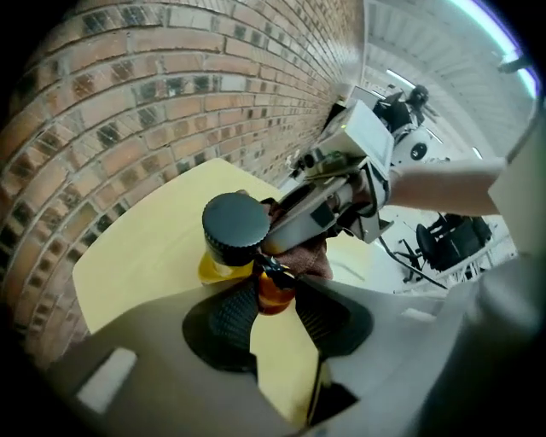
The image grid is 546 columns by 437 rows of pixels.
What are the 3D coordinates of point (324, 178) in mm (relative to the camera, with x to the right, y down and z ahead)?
(55, -39, 135)

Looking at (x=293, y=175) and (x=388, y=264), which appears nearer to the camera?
(x=388, y=264)

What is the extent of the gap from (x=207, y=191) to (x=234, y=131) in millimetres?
304

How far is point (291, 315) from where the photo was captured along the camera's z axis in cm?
19.7

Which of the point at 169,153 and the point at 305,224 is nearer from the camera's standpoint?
the point at 305,224

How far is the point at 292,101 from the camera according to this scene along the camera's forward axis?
667 mm

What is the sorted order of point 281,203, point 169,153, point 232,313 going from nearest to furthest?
point 232,313, point 281,203, point 169,153

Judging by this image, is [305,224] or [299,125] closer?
[305,224]

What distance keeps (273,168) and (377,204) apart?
3.374 ft

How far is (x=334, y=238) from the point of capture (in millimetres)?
320

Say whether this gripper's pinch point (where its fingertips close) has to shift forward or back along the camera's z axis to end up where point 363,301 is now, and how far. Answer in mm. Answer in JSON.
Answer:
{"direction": "back", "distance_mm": 59}

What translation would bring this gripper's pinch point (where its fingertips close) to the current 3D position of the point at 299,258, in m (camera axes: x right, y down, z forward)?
(0.015, -0.012, 0.008)

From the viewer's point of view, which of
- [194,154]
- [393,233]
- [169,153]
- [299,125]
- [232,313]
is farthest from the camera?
[393,233]

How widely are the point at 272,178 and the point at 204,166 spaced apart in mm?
808

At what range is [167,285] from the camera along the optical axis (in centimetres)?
18.1

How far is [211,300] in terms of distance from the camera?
0.06 meters

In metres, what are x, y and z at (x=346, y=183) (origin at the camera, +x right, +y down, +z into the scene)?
(0.070, -0.030, 0.114)

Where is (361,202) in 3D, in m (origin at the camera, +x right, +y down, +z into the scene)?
(0.094, -0.013, 0.125)

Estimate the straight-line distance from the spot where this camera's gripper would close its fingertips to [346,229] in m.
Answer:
0.09

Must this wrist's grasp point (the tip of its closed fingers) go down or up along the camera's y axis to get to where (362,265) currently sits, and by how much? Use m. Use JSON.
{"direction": "down", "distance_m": 0.078}

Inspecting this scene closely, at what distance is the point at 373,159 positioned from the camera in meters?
0.10

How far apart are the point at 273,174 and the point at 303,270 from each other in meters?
1.09

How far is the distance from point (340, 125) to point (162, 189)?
17.58 inches

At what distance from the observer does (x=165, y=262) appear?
0.20 m

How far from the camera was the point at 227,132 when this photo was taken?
0.44m

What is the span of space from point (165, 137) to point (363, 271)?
62.4cm

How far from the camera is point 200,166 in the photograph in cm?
40.2
